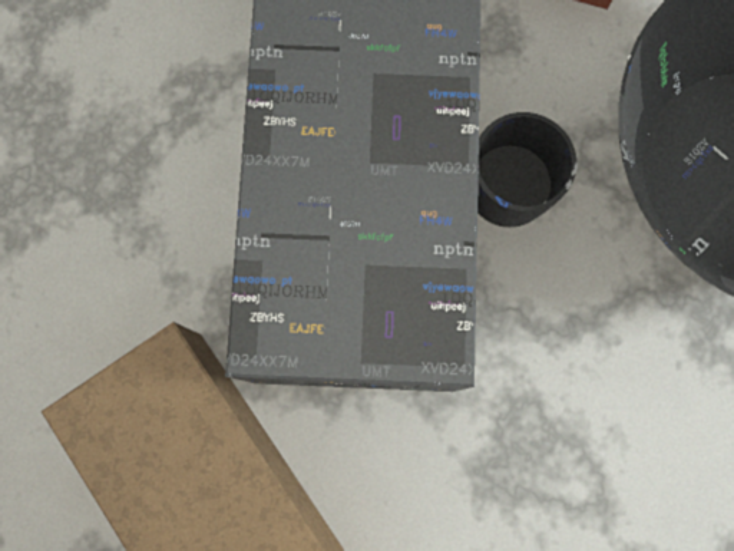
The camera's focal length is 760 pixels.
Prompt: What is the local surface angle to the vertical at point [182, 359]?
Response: 89 degrees

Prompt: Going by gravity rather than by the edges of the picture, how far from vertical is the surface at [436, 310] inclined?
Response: 90 degrees

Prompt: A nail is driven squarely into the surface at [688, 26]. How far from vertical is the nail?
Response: 63 degrees

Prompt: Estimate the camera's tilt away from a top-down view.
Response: 10 degrees

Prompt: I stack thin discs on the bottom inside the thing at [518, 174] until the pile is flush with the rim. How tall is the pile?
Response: 2.4 cm

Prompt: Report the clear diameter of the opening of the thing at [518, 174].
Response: 3.0 cm

